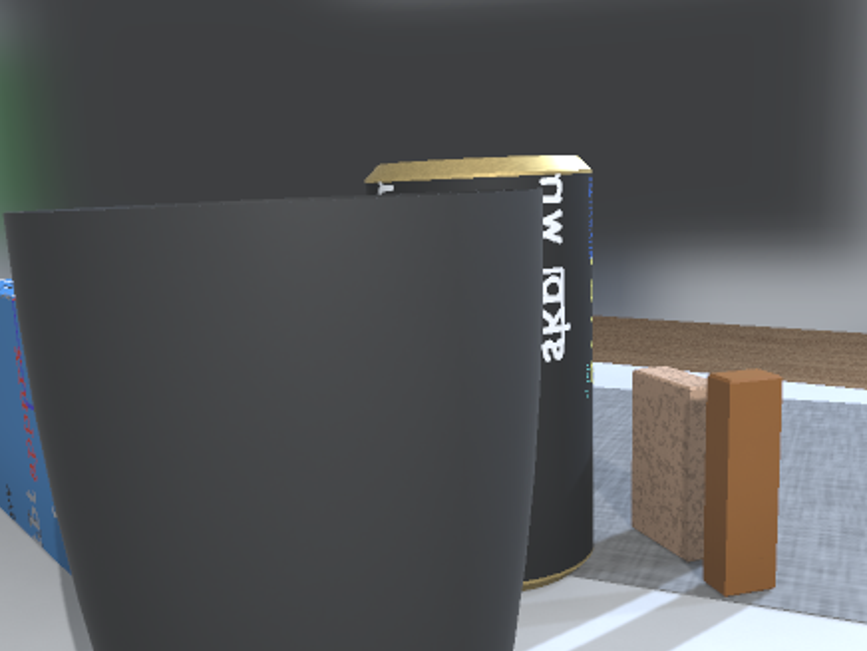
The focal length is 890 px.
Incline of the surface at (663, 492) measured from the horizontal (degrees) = 90
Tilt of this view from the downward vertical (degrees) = 81
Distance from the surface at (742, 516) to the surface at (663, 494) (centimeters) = 4
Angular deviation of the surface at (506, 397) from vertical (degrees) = 3
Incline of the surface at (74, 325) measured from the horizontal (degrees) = 89
